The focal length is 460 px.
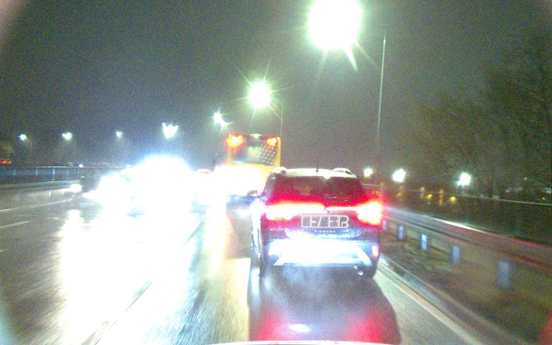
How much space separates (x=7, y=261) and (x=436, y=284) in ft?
21.5

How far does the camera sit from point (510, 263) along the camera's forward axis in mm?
5608

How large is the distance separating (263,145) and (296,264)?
15.6 metres

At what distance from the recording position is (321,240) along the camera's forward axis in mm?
5683

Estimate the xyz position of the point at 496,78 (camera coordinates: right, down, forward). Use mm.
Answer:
(9668, -3904, 20817)

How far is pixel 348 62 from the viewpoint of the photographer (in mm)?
5830

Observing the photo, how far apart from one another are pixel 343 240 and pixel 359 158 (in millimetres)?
1003

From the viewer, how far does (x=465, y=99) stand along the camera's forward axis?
65.4ft

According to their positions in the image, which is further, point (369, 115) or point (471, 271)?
point (471, 271)

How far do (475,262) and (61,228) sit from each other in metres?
9.35

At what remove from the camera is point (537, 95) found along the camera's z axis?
2028 centimetres

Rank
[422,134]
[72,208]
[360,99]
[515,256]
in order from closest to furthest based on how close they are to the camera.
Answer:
[515,256] < [360,99] < [72,208] < [422,134]

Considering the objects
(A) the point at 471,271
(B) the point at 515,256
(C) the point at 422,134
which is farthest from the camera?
(C) the point at 422,134

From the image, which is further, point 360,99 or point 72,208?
point 72,208

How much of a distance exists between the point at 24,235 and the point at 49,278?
406 cm

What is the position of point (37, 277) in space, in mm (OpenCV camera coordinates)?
(-3411, 1439, 6515)

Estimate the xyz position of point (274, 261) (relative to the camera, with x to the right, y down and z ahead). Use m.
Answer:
(-0.07, 1.08, 5.69)

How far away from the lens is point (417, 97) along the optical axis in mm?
23379

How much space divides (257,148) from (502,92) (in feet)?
34.3

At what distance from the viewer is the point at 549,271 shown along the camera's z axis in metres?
4.48

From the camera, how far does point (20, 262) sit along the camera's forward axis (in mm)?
7486

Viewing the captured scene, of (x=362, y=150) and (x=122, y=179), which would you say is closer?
(x=362, y=150)

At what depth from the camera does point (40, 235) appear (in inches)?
397
